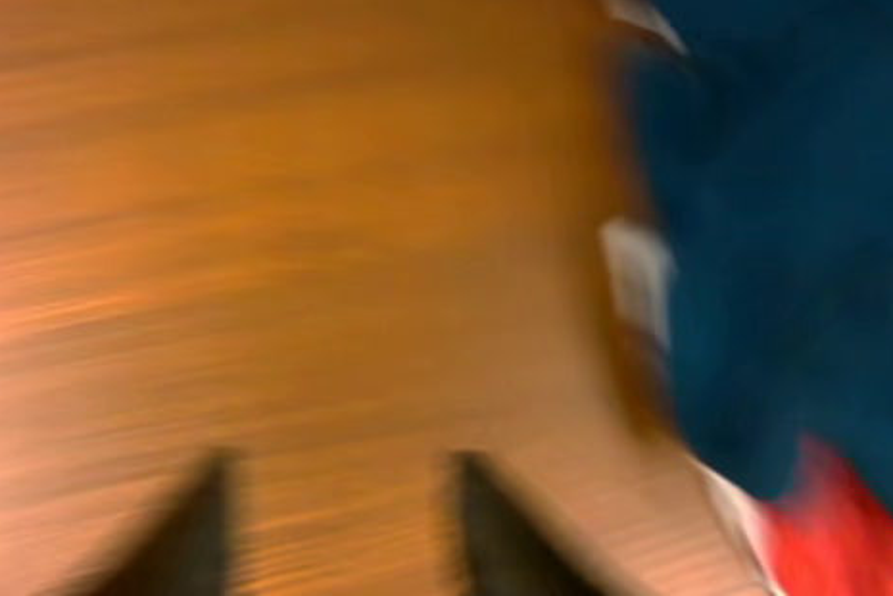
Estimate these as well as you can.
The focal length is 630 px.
> Must the jaws be moved left so they line up with the blue cloth at 805,125?
No.
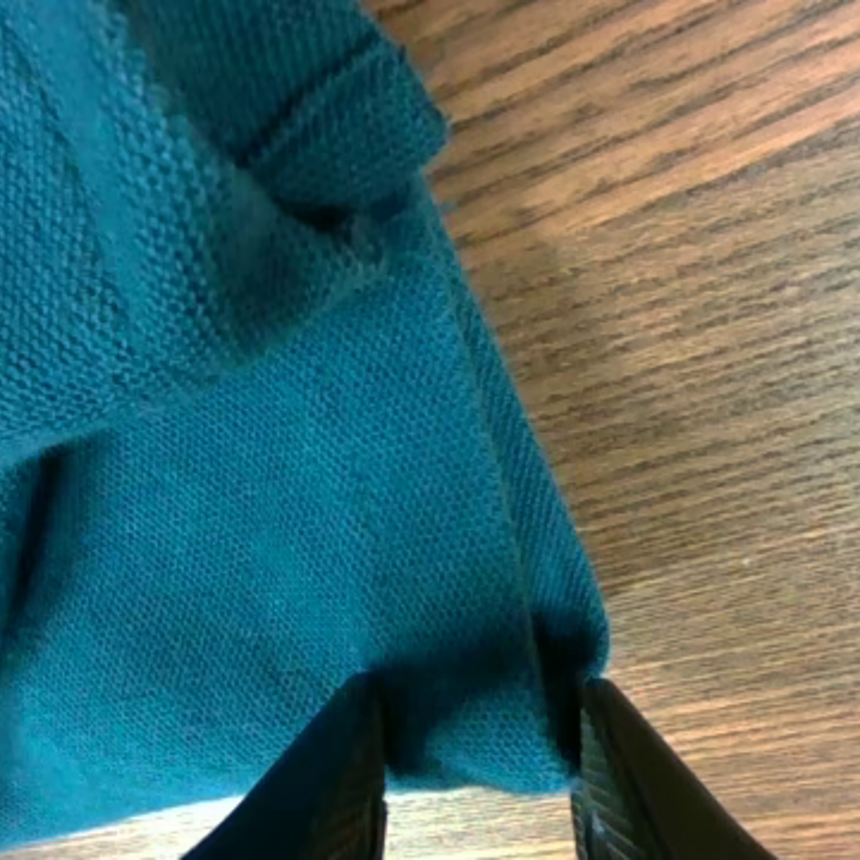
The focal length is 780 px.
> Must the jaws be moved left so they line up with the blue cloth at 146,490?
Yes.
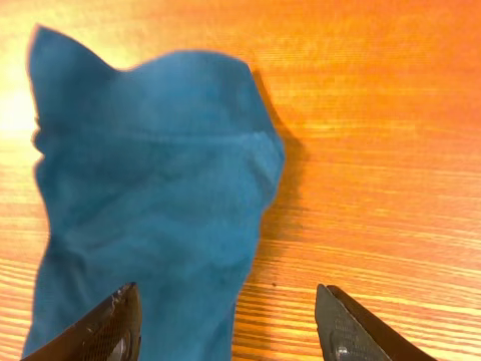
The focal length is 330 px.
> Must the jaws be moved left so they line up with the blue cloth at 159,144?
Yes.
